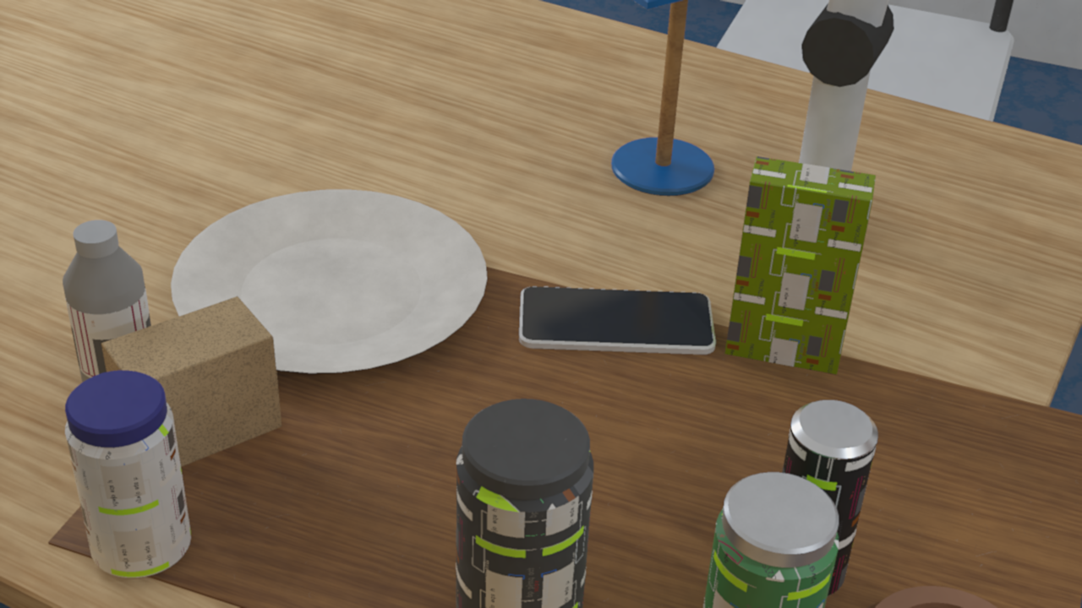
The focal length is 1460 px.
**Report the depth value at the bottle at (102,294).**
41.2 inches

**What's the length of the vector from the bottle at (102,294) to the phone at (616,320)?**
15.7 inches

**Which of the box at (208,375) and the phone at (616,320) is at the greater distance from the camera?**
the phone

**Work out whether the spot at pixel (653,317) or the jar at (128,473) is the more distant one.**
the spot at pixel (653,317)

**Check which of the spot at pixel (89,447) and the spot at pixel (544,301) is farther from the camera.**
the spot at pixel (544,301)

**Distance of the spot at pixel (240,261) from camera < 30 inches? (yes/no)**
no

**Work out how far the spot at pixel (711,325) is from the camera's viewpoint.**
46.5 inches

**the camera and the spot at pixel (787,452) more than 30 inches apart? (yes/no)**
yes

